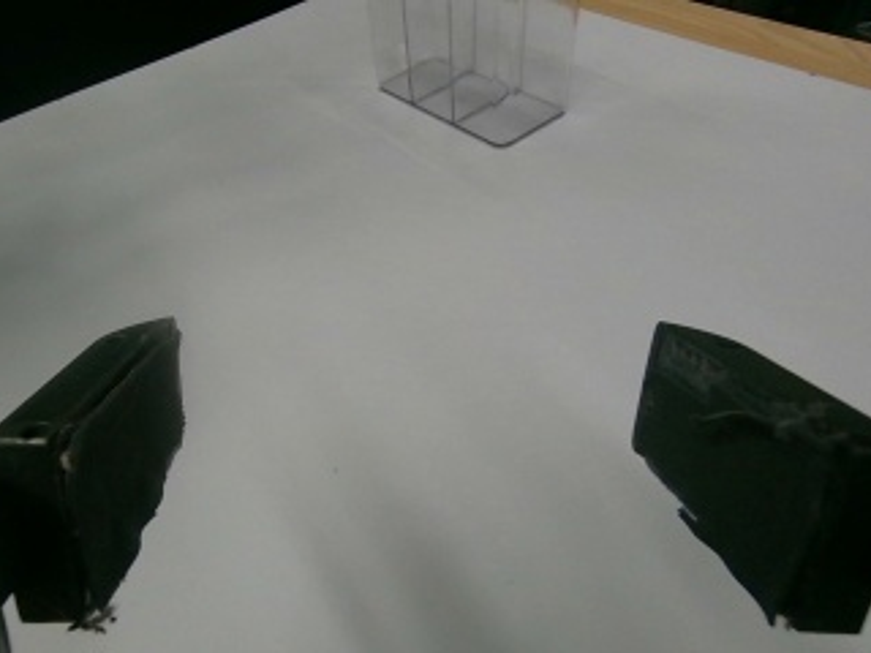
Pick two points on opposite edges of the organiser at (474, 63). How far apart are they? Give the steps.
Real size ≈ 12.8 cm
Edges: (376, 73), (567, 73)
Apparent size = 567 - 376 = 191 px
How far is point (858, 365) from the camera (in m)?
0.222
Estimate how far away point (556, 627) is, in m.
0.181
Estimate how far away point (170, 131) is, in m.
0.431
